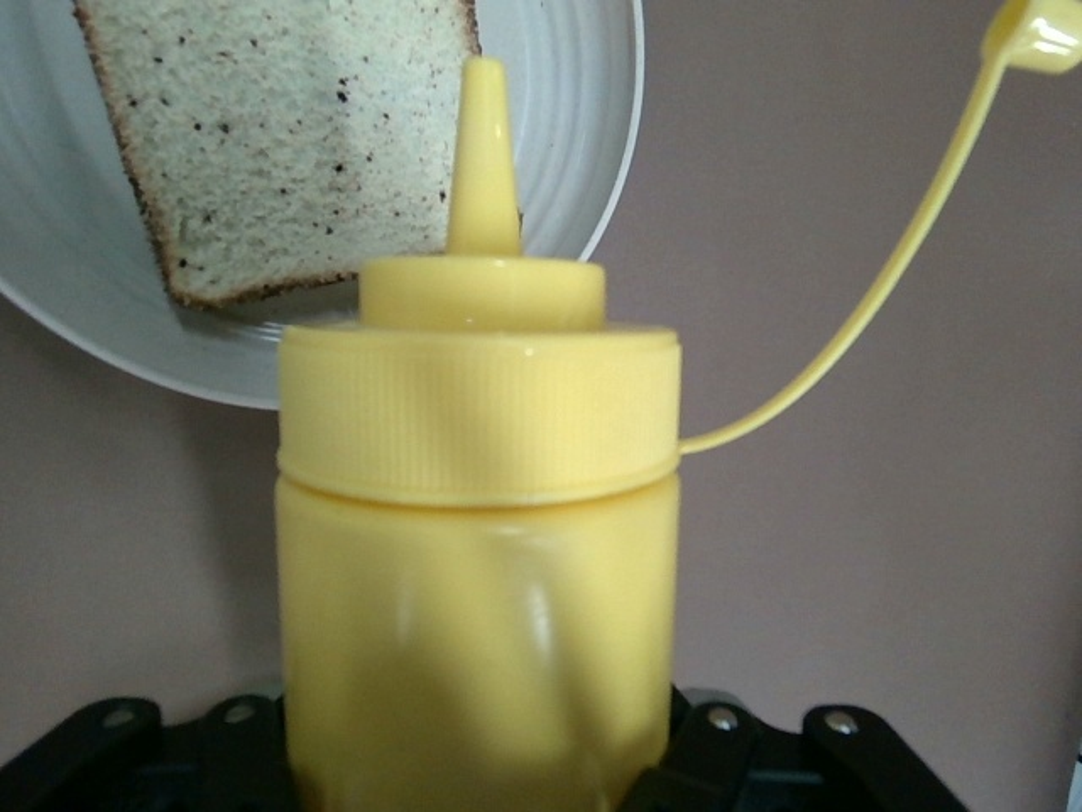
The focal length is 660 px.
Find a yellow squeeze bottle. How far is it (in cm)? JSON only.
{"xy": [479, 457], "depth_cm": 6.9}
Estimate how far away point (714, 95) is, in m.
0.240
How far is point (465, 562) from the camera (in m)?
0.070
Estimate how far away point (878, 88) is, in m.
0.261
